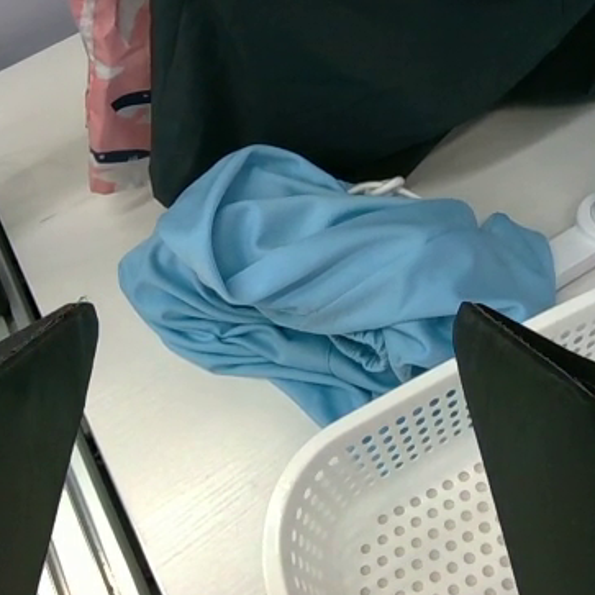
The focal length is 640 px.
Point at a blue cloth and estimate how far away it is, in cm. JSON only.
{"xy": [279, 276], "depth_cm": 38.9}
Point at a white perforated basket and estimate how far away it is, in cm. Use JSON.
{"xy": [381, 520], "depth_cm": 40.5}
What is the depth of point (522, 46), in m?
0.458
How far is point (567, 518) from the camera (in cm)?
9.3
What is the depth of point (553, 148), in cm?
57.0
